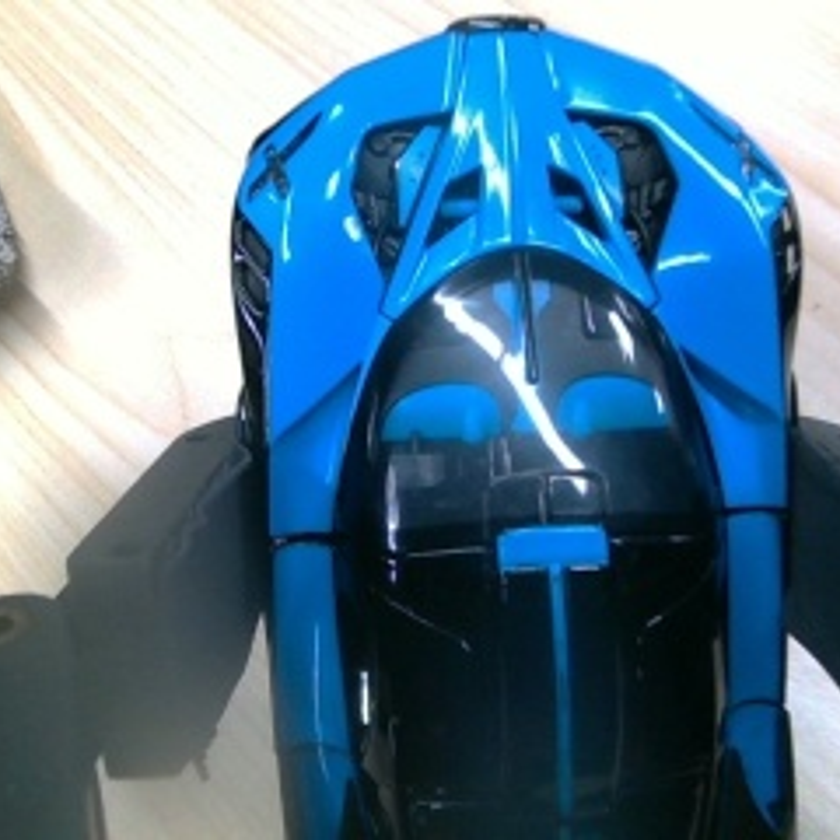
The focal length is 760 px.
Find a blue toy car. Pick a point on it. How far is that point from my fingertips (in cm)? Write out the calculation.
Where the fingertips would meet: pixel (507, 463), depth ≈ 11.2 cm
Blue toy car: pixel (516, 260), depth ≈ 8.0 cm
Forward = object depth − fingertip depth = 8.0 − 11.2 = -3.2 cm
Right of the fingertips ≈ -0.2 cm
Down from the fingertips ≈ -2.3 cm
Distance = √(forward² + right² + down²) = √((-3.2)² + (-0.2)² + (-2.3)²) = 3.9 cm
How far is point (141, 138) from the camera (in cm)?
19.0
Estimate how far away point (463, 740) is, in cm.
7.5
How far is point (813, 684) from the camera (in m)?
0.129
